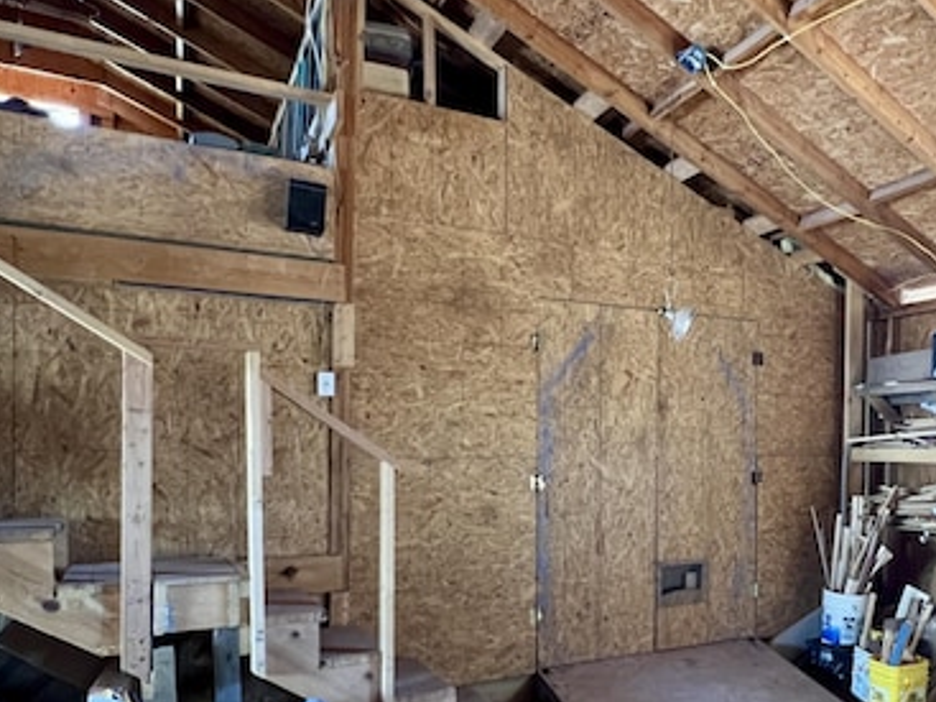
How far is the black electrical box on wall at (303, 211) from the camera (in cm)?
382.0
